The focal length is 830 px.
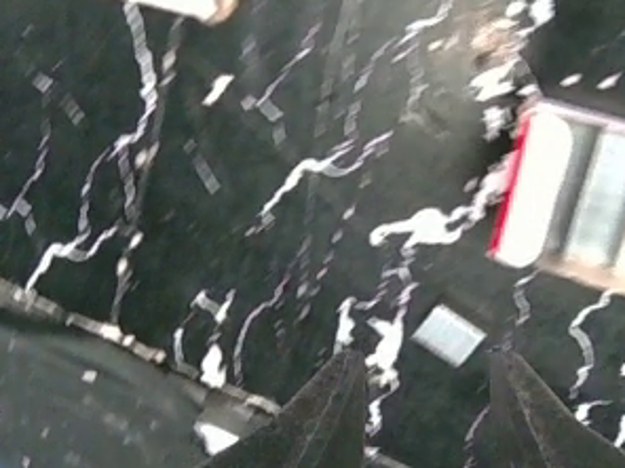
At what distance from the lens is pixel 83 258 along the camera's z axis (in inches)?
10.02

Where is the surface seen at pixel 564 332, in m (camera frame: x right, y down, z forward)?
(0.066, 0.026, 0.208)

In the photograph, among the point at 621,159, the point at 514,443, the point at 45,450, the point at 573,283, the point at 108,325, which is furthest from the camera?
the point at 45,450

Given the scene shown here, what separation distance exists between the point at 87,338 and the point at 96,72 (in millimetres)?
92

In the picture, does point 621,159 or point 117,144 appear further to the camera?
point 117,144

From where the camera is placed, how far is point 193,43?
0.212 meters

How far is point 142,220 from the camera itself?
0.241 metres

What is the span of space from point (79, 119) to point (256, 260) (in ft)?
0.198

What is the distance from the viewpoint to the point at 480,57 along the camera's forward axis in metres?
0.187

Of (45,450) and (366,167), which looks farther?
(45,450)

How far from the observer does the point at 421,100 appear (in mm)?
197

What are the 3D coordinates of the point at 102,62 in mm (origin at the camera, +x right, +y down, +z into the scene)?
(-53, -44, 224)

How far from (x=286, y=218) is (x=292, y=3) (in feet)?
0.185

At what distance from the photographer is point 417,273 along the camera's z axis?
0.217 metres

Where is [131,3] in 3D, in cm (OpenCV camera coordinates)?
(-4.4, -5.7, 21.3)

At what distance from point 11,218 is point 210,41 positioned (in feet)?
0.294

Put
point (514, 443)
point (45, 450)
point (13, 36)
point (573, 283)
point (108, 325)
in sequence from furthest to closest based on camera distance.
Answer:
point (45, 450) → point (108, 325) → point (13, 36) → point (573, 283) → point (514, 443)

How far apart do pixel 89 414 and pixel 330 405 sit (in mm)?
195

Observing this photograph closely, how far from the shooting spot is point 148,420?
28.1cm

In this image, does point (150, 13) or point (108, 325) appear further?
point (108, 325)

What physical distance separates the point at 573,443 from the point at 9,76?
19.1cm

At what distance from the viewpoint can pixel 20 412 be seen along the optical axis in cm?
29.9

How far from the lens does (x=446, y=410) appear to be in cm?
23.2
